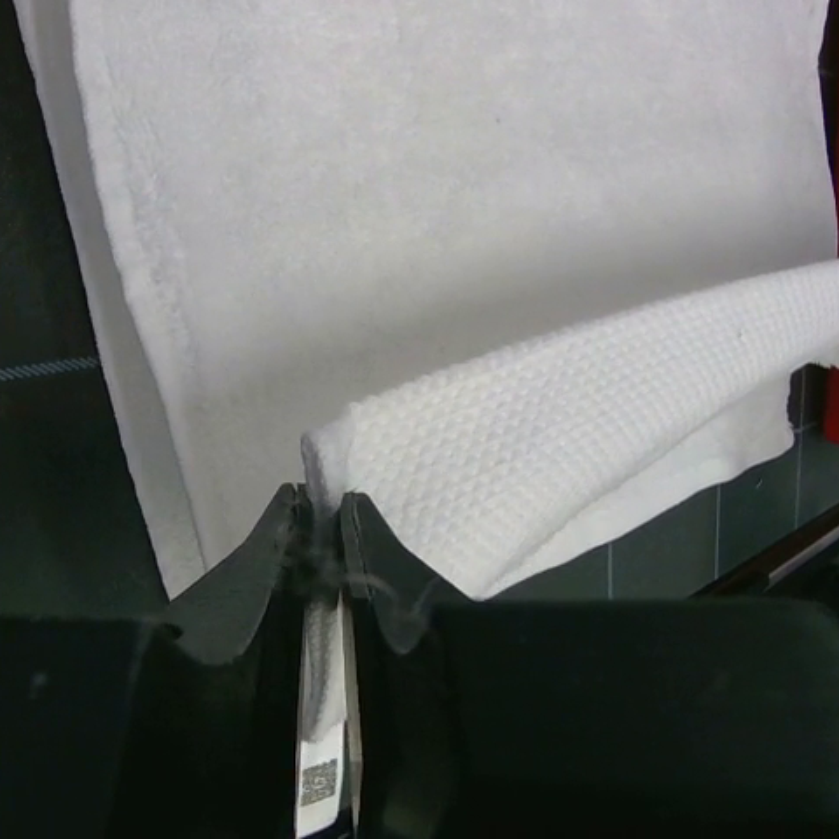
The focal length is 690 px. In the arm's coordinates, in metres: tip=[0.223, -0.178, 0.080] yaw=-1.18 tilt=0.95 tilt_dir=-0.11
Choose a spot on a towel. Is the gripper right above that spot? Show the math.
Towel: pixel (486, 245)
Going straight down, the gripper lands at: (208, 471)
Error right in the picture ≈ 0.106 m
Error up in the picture ≈ 0.074 m
Picture right, in the arm's axes = (cos(yaw), sin(yaw)) = (cos(-1.18), sin(-1.18)) = (0.381, -0.925)
Picture up, in the arm's axes = (-sin(yaw), cos(yaw)) = (0.925, 0.381)
Move = error right × picture right + error up × picture up = 0.106 × (0.381, -0.925) + 0.074 × (0.925, 0.381) = (0.109, -0.070) m
New position = tip + move = (0.223, -0.178) + (0.109, -0.070) = (0.332, -0.248) m
Length of the move = √(0.109² + (-0.070)²) = 0.130 m
Lined up (within 0.02 m)? 0.130 ≥ 0.02, so no
